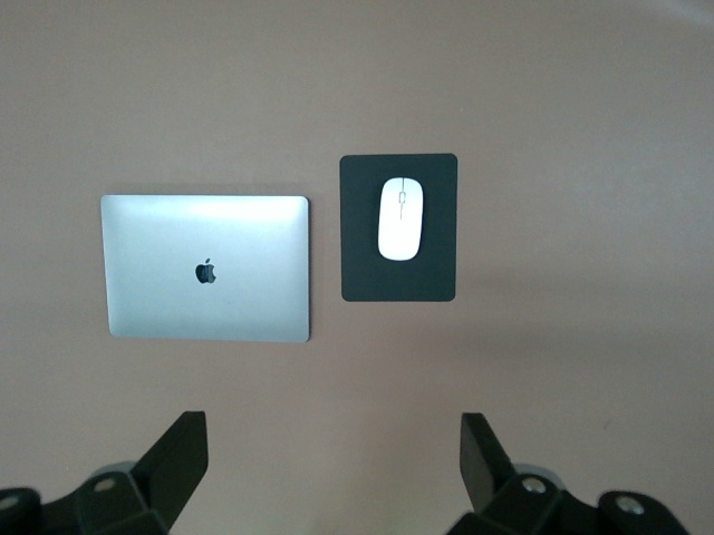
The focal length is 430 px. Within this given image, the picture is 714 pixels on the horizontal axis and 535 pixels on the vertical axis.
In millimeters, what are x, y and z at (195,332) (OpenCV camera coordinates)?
(-245, 90, 641)

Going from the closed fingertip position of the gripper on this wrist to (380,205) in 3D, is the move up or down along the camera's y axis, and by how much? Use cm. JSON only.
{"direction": "up", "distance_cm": 15.3}

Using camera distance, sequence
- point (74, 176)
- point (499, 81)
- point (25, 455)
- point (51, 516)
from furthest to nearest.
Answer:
1. point (25, 455)
2. point (74, 176)
3. point (499, 81)
4. point (51, 516)

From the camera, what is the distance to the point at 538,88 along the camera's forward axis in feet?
1.910

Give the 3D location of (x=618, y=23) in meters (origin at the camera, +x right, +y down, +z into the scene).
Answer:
(0.341, -0.329, 0.567)

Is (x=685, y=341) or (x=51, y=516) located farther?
(x=685, y=341)

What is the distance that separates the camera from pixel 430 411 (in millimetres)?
648

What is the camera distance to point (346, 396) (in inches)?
25.61

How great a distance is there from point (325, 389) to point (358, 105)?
41.4cm

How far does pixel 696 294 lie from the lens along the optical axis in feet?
1.997

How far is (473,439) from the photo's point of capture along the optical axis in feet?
0.435

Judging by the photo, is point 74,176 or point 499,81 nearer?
point 499,81

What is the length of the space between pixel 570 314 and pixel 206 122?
587mm

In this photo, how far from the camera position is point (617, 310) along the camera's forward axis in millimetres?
616

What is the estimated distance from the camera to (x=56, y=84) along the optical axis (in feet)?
1.997

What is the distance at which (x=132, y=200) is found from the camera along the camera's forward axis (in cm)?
61.8

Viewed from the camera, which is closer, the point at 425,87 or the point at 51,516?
the point at 51,516

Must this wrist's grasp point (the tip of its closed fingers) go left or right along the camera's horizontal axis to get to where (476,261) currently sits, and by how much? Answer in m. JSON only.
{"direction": "right", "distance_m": 0.176}

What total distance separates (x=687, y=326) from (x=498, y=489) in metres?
0.663

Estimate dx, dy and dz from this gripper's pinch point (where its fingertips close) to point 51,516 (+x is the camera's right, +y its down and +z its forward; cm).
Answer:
(-6.2, -0.5, -6.4)

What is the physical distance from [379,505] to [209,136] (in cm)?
61.1

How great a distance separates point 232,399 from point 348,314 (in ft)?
0.732

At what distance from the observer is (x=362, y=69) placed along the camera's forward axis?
58.8 cm

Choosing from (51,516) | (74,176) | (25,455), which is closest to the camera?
(51,516)

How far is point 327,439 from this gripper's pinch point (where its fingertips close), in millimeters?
535

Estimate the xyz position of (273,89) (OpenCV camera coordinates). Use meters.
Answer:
(-0.120, -0.253, 0.597)

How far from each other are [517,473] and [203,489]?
2.289 ft
